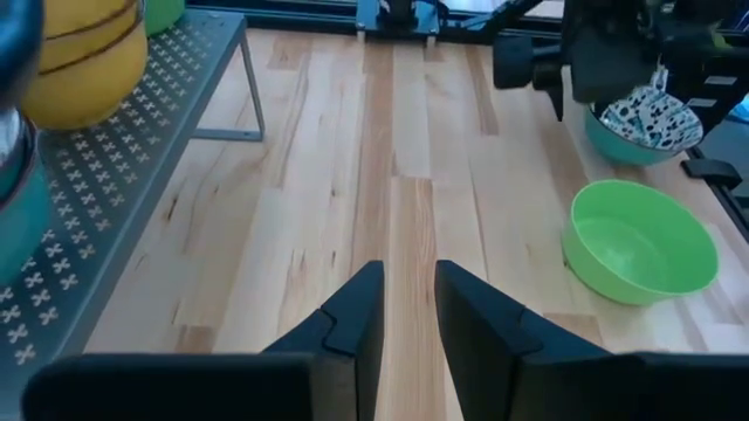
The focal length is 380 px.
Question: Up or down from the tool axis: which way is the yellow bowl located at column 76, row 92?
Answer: Up.

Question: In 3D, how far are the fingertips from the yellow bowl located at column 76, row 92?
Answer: Roughly 7.8 inches.

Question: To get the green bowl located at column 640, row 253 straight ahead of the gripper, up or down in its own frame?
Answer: Down.

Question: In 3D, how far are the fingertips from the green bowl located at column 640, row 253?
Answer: Roughly 13.7 inches.

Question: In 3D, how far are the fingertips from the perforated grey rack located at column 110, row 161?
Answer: Roughly 7.8 inches.

